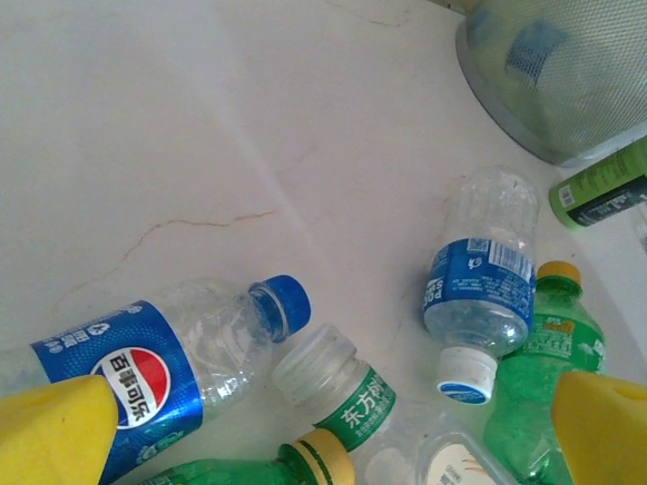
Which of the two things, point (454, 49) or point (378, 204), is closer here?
point (378, 204)

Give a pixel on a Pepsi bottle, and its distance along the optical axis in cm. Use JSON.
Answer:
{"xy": [157, 368], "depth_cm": 15.6}

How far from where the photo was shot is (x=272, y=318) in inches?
8.06

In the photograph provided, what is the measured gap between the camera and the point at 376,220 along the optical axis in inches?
12.12

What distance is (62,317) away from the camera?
0.645 ft

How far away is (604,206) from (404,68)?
0.712ft

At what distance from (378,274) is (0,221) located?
208 millimetres

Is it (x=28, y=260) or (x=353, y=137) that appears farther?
(x=353, y=137)

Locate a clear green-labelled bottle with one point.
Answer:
(346, 396)

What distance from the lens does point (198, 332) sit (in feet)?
0.555

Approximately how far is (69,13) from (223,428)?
0.837 feet

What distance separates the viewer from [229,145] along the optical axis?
0.276 m

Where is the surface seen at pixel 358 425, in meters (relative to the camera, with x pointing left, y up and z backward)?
(-0.015, -0.081, -0.194)

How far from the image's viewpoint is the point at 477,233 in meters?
0.276

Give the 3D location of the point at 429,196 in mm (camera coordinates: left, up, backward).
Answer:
(-83, 36, -344)

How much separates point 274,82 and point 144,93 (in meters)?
0.094

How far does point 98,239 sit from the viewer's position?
0.217 m

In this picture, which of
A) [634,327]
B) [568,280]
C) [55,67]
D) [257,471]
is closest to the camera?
[257,471]

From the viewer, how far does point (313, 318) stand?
0.254 metres
